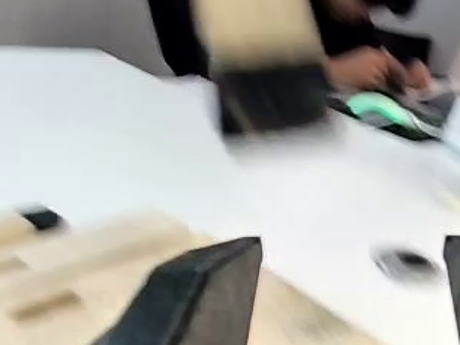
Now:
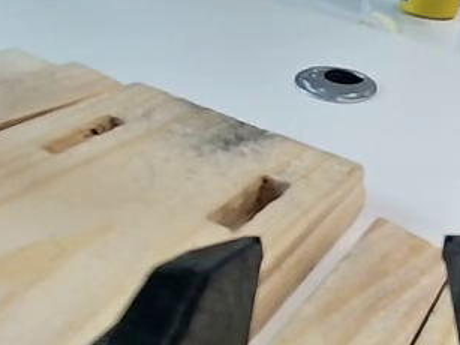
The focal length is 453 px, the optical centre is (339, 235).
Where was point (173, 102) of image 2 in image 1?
[272, 280]
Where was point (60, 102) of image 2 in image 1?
hidden
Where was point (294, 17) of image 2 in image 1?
[376, 190]
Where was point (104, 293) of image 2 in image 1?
out of view
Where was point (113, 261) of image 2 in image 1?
out of view
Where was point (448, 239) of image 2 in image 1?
on the gripper
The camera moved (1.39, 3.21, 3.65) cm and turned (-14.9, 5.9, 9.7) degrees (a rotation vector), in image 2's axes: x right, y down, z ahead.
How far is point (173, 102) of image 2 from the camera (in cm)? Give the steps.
In image 1: (272, 280)
Lens distortion: small
Without the rotation = (272, 280) rotated by (14.9, -5.9, -9.7) degrees = (222, 177)
Parallax in y = 177 - 102 = 75 px
Pixels from centre = 177 - 235 = -58 px
Depth = (focal length · move down - pixels from centre · move ahead) / parallax = (453 · 3.21 - (-58) · 3.65) / 75 = (1454.13 - (-211.7)) / 75 = 1665.83 / 75 = 22.2 cm
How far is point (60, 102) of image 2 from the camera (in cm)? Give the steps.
In image 1: hidden, so can't triangulate
Depth by eye ≈ 21.5 cm
